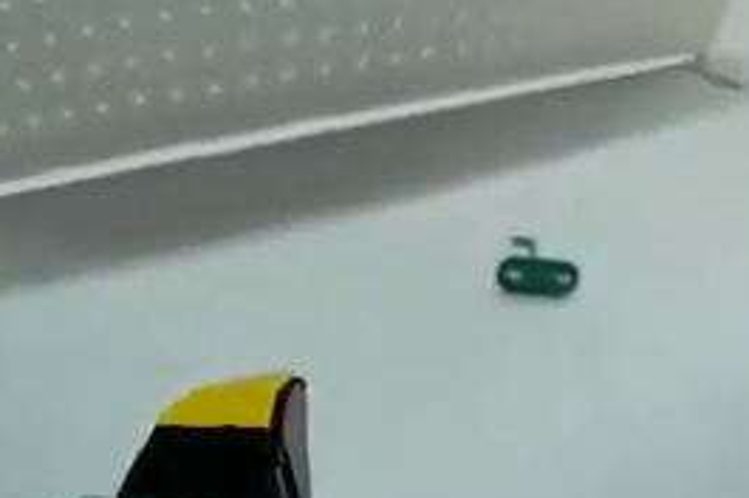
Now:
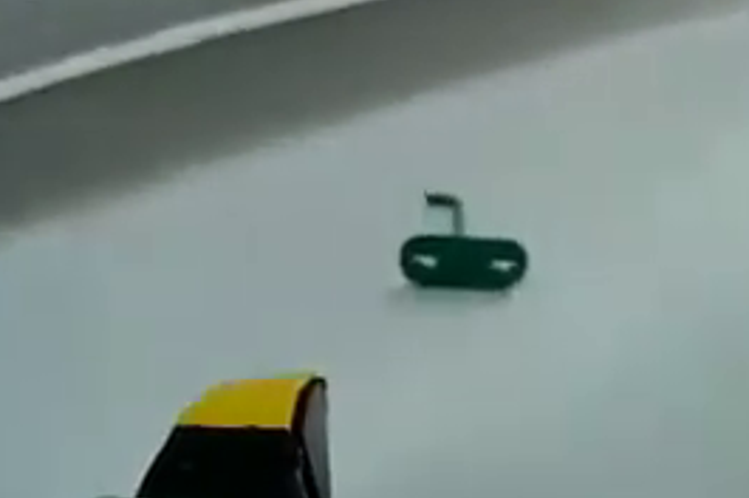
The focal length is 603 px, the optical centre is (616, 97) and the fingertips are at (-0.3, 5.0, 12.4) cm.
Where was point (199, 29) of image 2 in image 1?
[290, 130]
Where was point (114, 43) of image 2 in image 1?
[216, 136]
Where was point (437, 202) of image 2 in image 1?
[518, 242]
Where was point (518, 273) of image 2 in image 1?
[573, 284]
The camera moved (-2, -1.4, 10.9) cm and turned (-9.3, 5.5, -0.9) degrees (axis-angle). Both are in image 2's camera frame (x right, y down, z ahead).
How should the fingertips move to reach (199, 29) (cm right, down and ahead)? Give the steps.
Match in image 1: (290, 130)
Lens distortion: too large to triangulate
Estimated depth ≈ 24.7 cm
Right of the camera ≈ -20.9 cm
Down from the camera ≈ -3.4 cm
Offset = (right, down, depth) - fingertips = (-20.9, -3.4, 24.7) - (-0.3, 5.0, 12.4) = (-20.6, -8.4, 12.3) cm
Between the fingers? no
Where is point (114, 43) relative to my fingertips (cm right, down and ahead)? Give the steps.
Match in image 1: (216, 136)
Lens distortion: too large to triangulate
Estimated depth ≈ 21.4 cm
Right of the camera ≈ -24.2 cm
Down from the camera ≈ -2.6 cm
Offset = (right, down, depth) - fingertips = (-24.2, -2.6, 21.4) - (-0.3, 5.0, 12.4) = (-23.9, -7.6, 9.0) cm
Between the fingers? no
